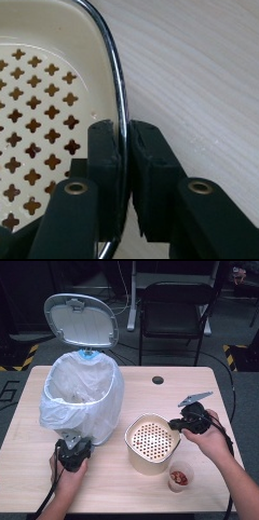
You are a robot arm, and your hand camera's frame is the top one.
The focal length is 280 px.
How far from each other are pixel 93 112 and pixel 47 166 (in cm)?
3.2

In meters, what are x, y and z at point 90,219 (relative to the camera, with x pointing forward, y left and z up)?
(0.059, 0.008, -0.019)

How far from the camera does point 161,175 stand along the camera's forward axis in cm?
7.6

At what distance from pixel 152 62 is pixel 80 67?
149mm

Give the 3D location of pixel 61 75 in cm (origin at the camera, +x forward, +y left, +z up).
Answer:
(13.7, 3.4, 2.7)

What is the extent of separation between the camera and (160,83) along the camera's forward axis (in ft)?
0.869

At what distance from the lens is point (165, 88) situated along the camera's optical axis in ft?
0.863

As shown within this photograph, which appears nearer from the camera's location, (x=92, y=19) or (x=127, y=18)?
(x=92, y=19)

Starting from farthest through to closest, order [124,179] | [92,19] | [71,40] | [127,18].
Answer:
1. [127,18]
2. [71,40]
3. [92,19]
4. [124,179]

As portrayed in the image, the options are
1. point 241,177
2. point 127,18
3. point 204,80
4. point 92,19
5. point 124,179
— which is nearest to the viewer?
point 124,179

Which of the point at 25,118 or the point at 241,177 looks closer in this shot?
the point at 25,118

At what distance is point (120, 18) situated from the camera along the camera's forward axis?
0.293 meters

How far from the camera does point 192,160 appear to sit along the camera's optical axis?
0.238m

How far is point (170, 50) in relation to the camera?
27.9cm

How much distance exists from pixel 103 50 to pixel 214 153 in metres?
0.163

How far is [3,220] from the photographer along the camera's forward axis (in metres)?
0.098

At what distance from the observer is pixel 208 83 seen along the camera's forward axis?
0.874 ft

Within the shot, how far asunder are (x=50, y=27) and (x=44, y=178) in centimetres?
7.6

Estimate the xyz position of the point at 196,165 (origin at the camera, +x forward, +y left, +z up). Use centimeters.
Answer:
(23.6, -5.3, -2.9)

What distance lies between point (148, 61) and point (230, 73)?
0.076 metres

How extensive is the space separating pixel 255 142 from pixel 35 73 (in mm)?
190

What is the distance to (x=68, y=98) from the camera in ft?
0.424

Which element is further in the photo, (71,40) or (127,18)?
(127,18)
